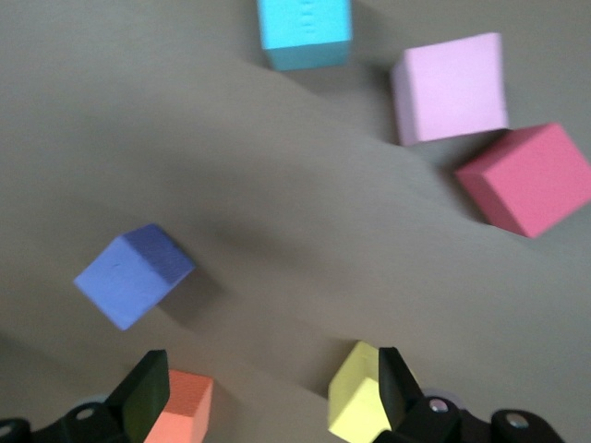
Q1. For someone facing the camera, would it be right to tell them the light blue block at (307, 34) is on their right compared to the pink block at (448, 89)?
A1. yes

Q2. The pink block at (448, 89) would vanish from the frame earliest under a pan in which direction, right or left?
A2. left

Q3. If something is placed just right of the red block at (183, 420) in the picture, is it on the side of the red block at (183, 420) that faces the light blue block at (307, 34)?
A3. yes

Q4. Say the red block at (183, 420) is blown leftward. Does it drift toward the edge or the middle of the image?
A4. the edge

